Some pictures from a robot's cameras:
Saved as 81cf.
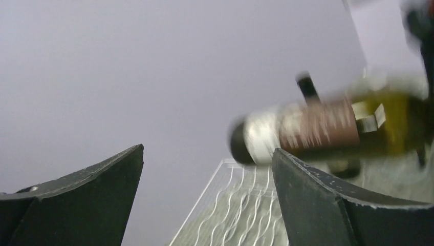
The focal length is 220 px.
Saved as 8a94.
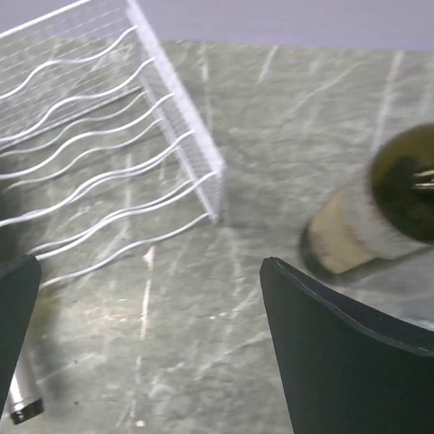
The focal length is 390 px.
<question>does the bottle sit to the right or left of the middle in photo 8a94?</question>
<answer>right</answer>
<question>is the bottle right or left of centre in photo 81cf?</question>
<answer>right</answer>
